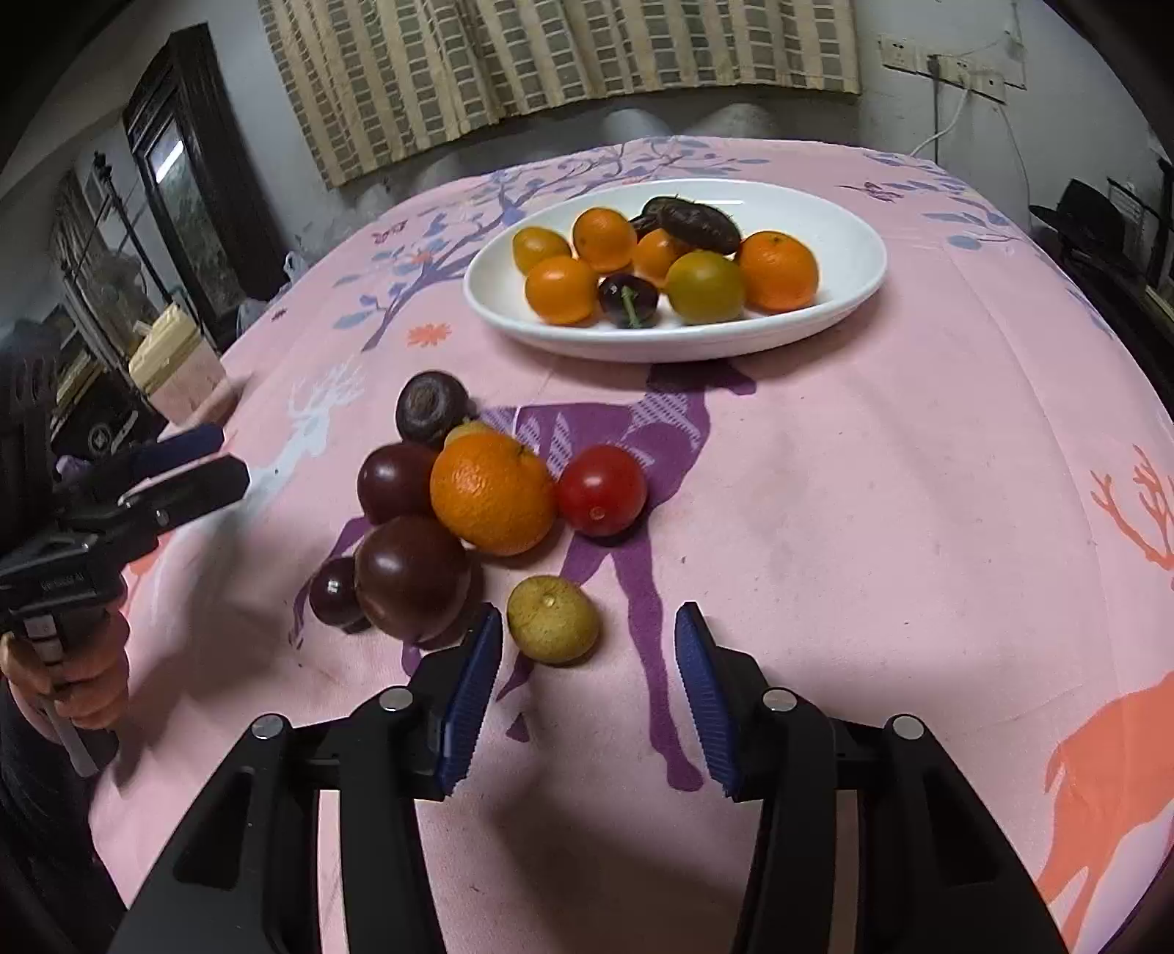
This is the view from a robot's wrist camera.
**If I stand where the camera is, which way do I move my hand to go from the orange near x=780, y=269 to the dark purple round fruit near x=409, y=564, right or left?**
Left.

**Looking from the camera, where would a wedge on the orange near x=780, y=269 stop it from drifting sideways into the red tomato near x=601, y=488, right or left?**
Left.

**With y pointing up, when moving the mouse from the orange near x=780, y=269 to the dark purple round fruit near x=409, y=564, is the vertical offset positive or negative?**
Negative.

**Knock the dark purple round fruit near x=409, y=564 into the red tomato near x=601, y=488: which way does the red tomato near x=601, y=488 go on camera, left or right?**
Right.

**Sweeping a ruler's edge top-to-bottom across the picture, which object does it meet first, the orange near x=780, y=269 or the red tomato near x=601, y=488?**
The orange.

